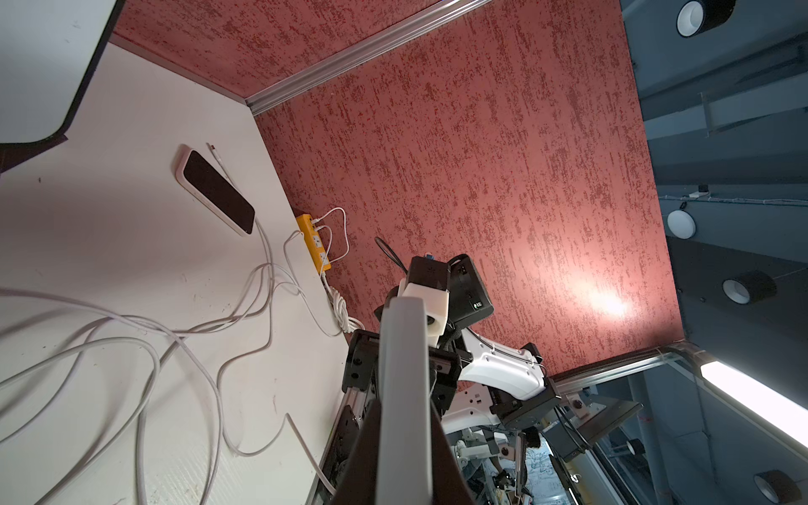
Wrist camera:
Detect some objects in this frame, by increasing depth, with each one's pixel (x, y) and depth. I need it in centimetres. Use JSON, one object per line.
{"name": "black smartphone", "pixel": [193, 172], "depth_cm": 44.6}
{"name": "white cable", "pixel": [257, 295], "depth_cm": 50.9}
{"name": "yellow power strip", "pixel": [313, 242], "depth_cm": 78.5}

